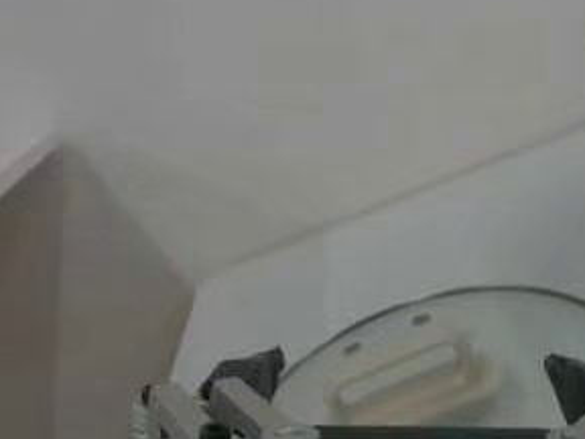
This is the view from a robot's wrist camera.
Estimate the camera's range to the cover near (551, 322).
Approximately 422 mm.

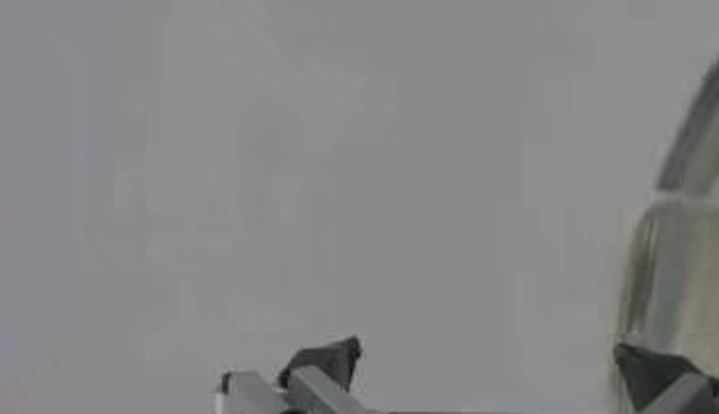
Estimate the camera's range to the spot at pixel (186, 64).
Approximately 587 mm.

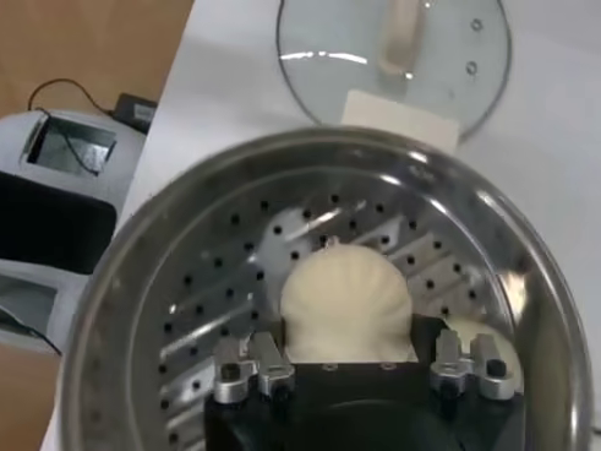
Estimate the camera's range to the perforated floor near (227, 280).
Approximately 301 mm.

